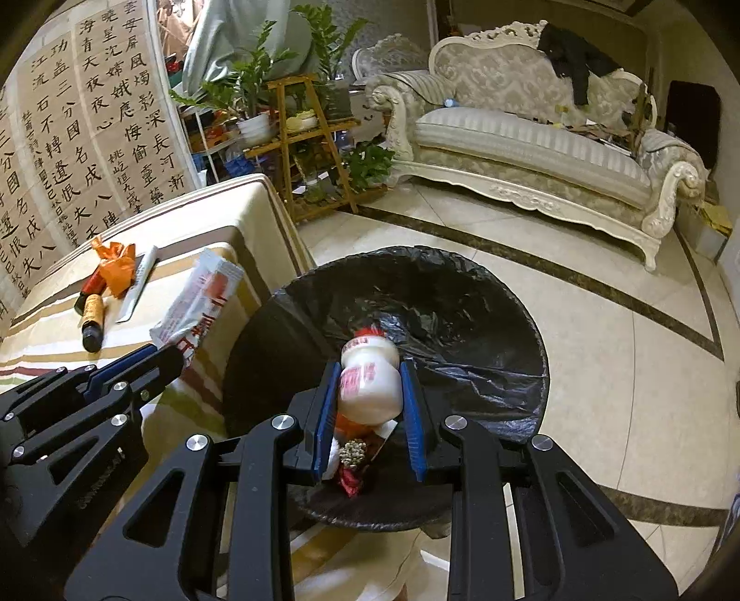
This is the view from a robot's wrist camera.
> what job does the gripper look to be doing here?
Putting rubbish in a bin
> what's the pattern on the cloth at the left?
It has stripes in browns and other colours on a cream background.
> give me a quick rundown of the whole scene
Black gripper jaws with blue pads hold a white bottle with a red cap over a bin lined with a black bag. A striped cloth with small items on it is on the left, near a sheet of Chinese calligraphy. Behind are potted plants on a wooden stand and an ornate sofa on a tiled floor.
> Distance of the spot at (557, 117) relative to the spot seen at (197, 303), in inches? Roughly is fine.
Roughly 75 inches
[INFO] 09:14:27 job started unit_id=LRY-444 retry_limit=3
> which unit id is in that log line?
LRY-444
